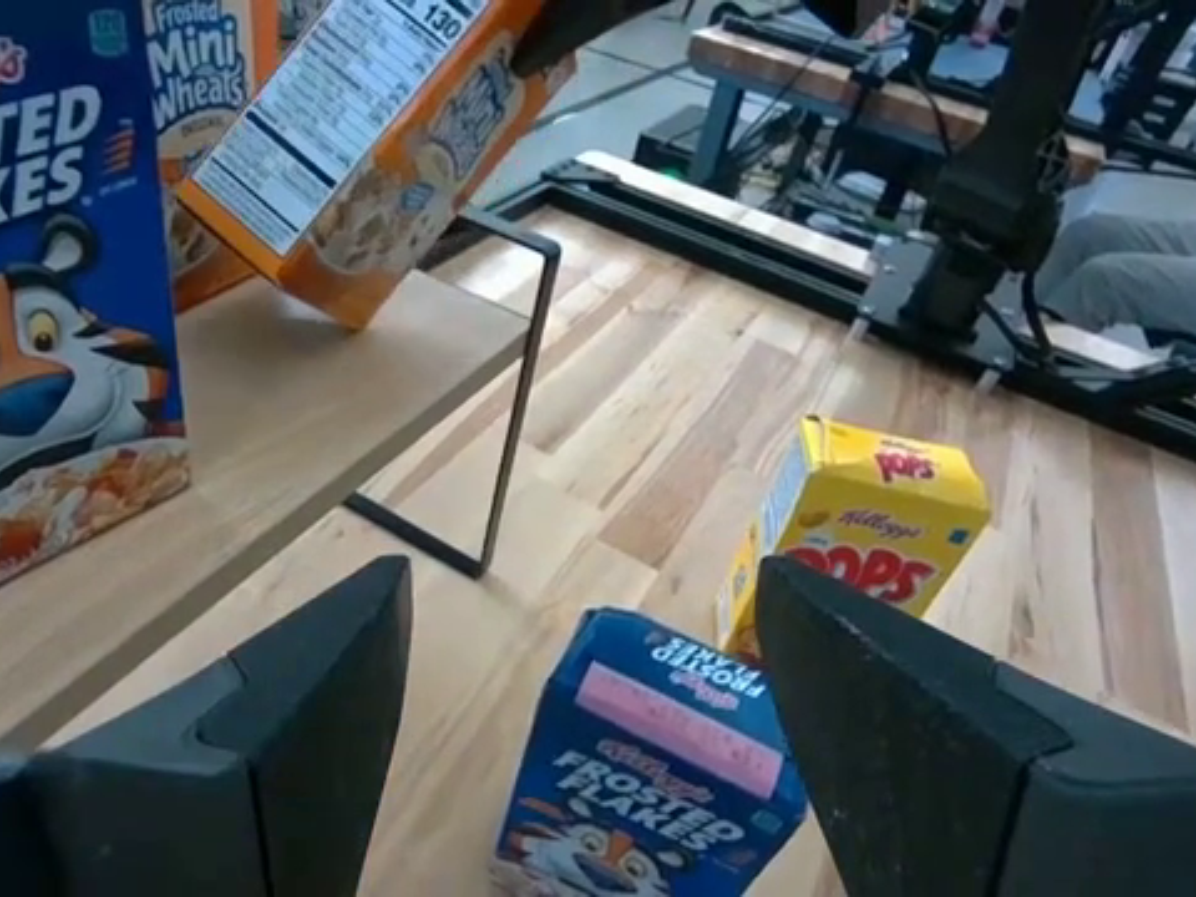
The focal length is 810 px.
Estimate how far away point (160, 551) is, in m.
0.196
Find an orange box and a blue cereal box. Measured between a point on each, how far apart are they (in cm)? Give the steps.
Orange box: at (392, 110), depth ≈ 22.4 cm
Blue cereal box: at (656, 801), depth ≈ 22.2 cm
Difference across the image ≈ 20.4 cm
Depth difference = 22.4 − 22.2 = 0.2 cm
Total distance = √(difference across the image² + depth difference²) = √(20.4² + 0.2²) = 20.4 cm
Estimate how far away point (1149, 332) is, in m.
1.854
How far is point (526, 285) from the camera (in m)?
0.650
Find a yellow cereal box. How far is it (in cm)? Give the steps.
Position in the image: (873, 512)
Edges: (763, 510), (933, 594)
Size in pixels = √((933 − 763)² + (594 − 510)²) = 190 px
Real size ≈ 7.7 cm
Depth = focal length × real size ÷ size in pixels = 810 × 7.7 ÷ 190 = 32.8 cm
